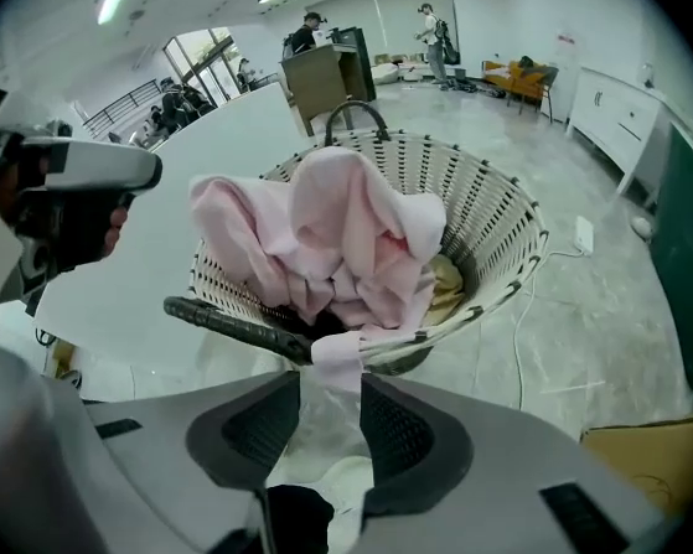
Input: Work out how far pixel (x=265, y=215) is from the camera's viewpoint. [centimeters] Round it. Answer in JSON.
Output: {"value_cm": 22}
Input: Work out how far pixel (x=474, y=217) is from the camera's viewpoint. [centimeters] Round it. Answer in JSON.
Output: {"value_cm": 24}
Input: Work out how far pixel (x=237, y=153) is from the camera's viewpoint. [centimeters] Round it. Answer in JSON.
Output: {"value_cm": 62}
